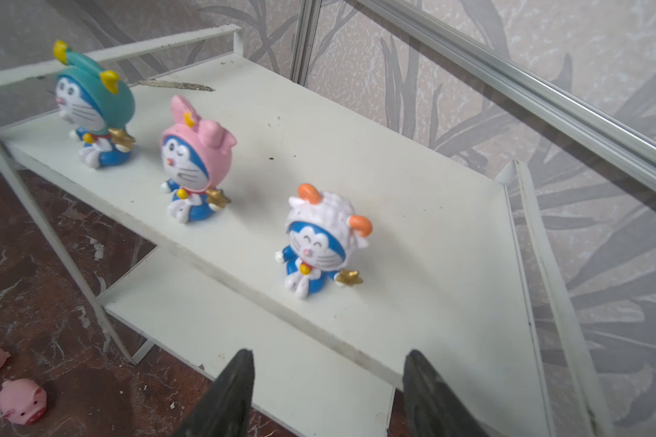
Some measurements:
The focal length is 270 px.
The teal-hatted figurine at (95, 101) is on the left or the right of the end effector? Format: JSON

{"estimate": "left"}

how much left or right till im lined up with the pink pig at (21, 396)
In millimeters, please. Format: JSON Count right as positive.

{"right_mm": -330}

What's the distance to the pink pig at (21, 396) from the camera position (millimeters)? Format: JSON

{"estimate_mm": 295}

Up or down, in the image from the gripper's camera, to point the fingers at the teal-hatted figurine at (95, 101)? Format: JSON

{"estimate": "up"}

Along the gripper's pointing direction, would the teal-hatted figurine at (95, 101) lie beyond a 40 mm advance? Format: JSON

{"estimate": true}

